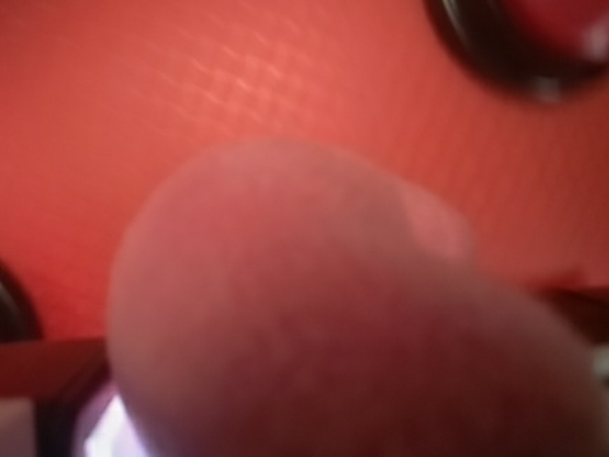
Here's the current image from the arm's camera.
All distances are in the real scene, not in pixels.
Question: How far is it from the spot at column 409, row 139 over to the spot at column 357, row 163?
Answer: 2.1 centimetres

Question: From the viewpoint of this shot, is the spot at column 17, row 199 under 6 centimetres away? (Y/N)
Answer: N

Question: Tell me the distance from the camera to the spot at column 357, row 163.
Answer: 16.2 centimetres

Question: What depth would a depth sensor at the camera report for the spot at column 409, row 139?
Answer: 16.5 centimetres

